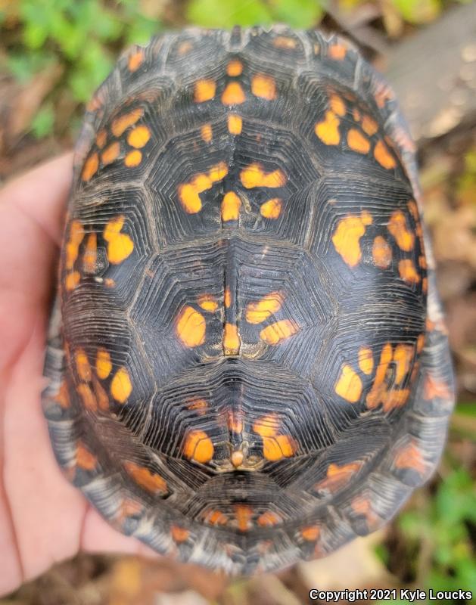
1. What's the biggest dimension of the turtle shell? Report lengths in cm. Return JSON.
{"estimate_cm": 13.2}
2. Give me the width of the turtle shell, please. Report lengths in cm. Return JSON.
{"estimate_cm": 9.3}
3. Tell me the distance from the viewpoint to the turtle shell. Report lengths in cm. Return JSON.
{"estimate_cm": 18.6}
